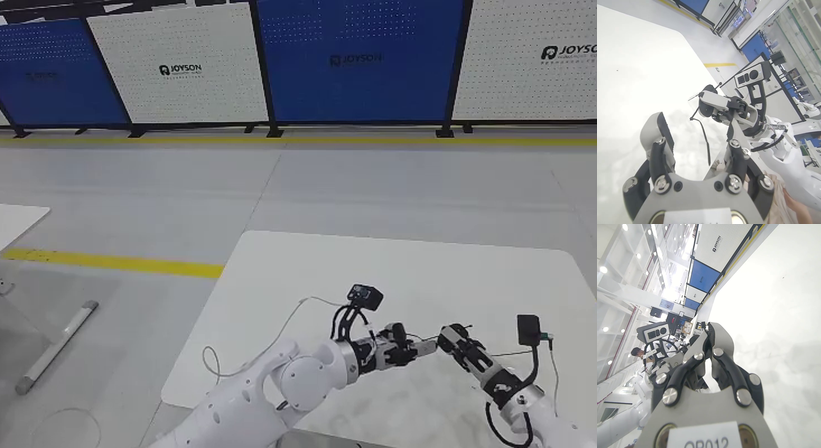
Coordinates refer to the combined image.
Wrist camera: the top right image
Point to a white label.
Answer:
(698,216)

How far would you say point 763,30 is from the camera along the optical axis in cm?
347.2

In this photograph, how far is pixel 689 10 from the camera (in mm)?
2148

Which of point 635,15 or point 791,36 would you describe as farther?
point 791,36

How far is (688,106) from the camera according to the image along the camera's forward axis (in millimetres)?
328

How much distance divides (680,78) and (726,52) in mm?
2945

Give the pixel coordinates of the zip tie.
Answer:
(704, 136)

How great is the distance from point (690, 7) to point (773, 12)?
234.3cm

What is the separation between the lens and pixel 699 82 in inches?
17.31

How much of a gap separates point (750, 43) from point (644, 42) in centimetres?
435.0

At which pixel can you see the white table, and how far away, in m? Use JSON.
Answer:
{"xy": [617, 52], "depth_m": 0.237}

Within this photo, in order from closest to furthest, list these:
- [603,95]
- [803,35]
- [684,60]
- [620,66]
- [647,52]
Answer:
1. [603,95]
2. [620,66]
3. [647,52]
4. [684,60]
5. [803,35]

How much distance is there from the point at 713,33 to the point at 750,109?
3299mm

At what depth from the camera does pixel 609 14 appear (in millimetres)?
266

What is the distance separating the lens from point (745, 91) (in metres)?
1.010

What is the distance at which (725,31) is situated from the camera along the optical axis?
3.613 metres

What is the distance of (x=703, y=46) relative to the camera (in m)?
2.006

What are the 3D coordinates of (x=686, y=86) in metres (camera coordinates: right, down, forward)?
(-0.088, -0.097, 0.368)

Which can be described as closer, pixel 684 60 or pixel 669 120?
pixel 669 120

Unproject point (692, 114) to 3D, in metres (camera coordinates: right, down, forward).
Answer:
(-0.059, 0.007, 0.326)
